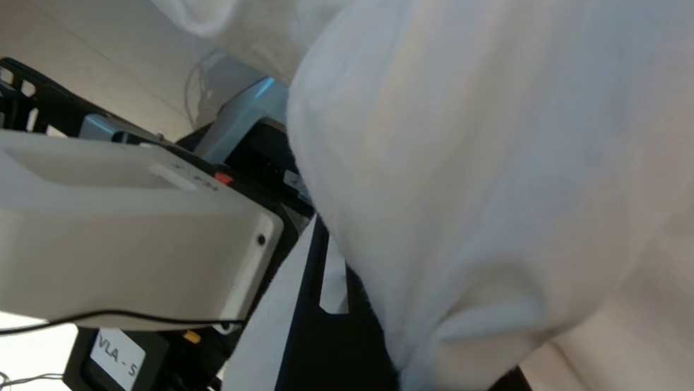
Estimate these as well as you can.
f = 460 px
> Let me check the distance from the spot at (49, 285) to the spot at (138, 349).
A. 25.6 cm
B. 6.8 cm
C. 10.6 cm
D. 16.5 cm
A
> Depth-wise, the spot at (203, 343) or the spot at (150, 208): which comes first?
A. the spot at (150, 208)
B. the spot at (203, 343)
A
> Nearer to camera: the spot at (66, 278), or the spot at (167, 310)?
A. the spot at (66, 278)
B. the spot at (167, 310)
A
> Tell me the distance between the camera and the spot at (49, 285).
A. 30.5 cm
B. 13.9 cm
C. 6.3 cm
A
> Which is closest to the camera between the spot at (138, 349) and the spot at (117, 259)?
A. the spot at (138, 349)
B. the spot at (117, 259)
B
